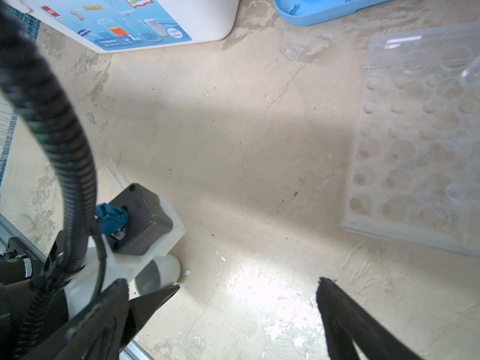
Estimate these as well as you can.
(1) How far am I from the white bin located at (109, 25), measured at the fingertips, in cm?
Solution: 31.6
